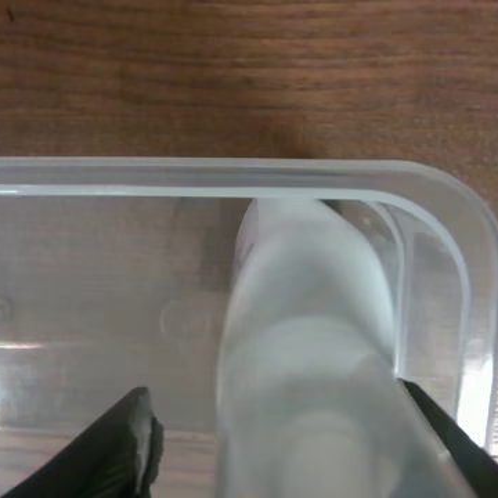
axial distance tip to the container at (24, 274) (inches): 3.6
the container at (24, 274) lateral side: left
